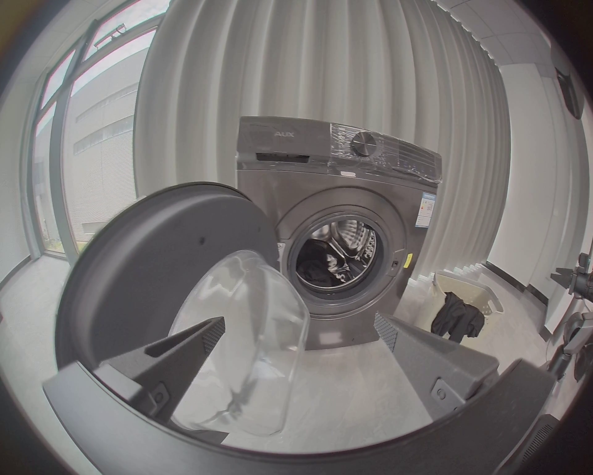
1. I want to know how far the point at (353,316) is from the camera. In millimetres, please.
Depth: 557 mm.
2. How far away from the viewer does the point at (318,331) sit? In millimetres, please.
I'd say 574 mm.
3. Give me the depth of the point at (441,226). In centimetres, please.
Maybe 100.4 cm.
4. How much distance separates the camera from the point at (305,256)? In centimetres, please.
It's 80.1 cm away.
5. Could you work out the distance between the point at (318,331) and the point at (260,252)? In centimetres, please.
My estimate is 47.5 cm.
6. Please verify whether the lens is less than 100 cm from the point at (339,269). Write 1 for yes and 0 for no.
1
